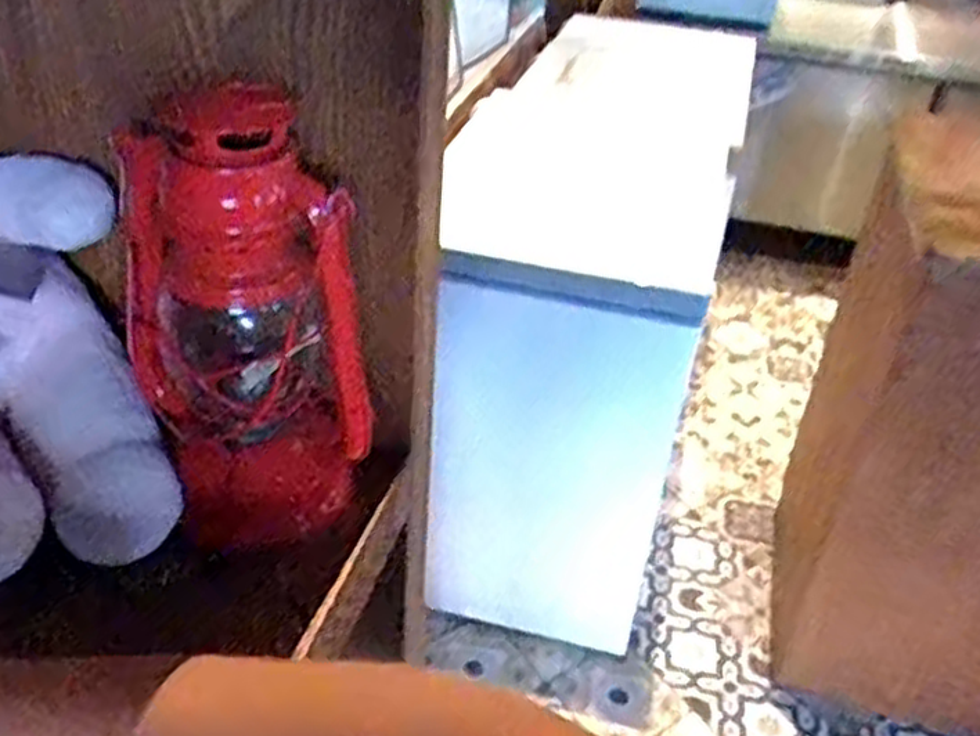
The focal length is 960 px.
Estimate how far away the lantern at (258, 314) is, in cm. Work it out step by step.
Edge pixels: (220, 82), (267, 545)
True size ≈ 25.7 cm
Size in the image = √((267 - 220)² + (545 - 82)²) = 465 px
Distance = focal length · true size / size in the image = 960 · 25.7 / 465 = 53.1 cm
